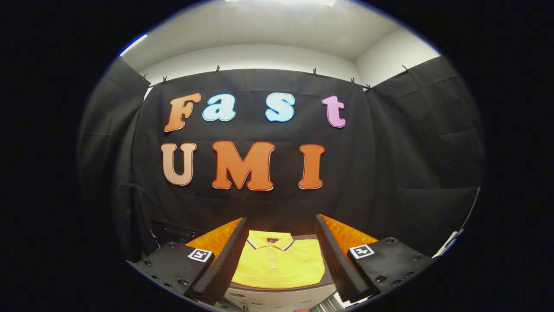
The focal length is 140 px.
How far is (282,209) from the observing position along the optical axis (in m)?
0.797

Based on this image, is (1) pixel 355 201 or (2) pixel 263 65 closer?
(1) pixel 355 201

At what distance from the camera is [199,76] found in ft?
2.671

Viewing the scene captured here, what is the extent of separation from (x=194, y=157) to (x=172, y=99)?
0.631 metres

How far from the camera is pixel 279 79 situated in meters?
0.903

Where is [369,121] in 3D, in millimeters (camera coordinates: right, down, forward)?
(726, -342, 940)

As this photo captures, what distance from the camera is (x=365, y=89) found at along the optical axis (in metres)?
0.990

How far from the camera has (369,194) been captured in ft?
2.890

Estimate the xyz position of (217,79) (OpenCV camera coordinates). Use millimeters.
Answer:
(-495, -704, 832)

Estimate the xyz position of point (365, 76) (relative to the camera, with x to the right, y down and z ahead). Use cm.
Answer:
(112.7, -125.7, 127.6)

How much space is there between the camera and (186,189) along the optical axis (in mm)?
726

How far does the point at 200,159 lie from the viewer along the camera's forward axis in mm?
745

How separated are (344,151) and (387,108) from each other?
56.6 cm

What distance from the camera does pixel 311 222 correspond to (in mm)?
819

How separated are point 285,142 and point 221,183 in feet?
1.555

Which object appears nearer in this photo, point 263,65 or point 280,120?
point 280,120

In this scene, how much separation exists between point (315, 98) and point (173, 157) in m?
1.103

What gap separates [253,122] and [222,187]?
0.484 metres

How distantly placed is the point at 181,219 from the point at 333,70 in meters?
2.197

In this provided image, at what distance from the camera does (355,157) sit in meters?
0.896

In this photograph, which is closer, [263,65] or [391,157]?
[391,157]
